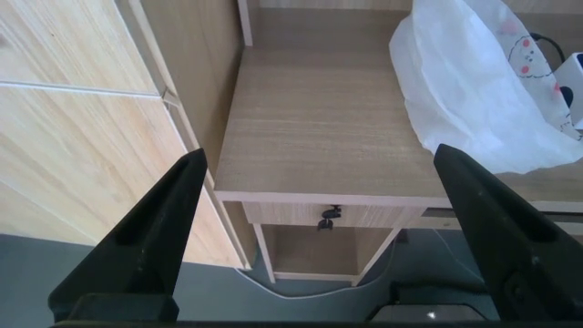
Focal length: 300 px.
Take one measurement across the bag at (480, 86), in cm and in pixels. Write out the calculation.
Real span ≈ 24.1 cm
Opposite edges: (410, 120), (544, 57)
Span in the image = √((544 - 410)² + (120 - 57)²) = 148 px
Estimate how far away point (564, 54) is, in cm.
58.6
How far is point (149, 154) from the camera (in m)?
0.466
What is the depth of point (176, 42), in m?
0.355
